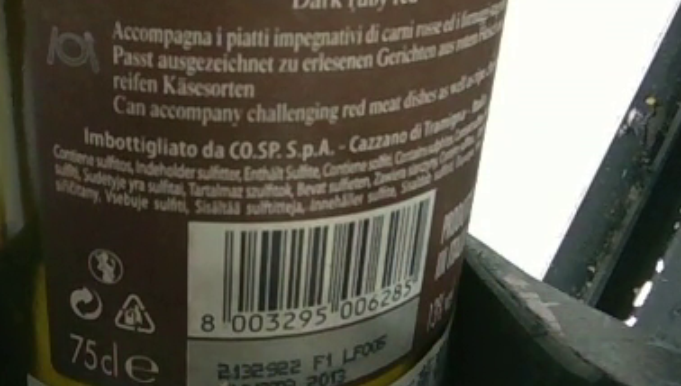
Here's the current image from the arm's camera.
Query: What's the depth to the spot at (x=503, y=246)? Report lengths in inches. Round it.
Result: 8 in
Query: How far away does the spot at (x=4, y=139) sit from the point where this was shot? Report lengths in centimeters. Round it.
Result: 8 cm
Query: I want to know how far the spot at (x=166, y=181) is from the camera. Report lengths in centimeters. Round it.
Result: 7 cm
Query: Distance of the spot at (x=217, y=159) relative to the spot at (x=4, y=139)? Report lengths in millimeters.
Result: 24 mm
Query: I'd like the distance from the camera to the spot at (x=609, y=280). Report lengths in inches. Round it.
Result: 8 in
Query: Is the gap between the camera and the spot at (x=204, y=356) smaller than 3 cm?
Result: no
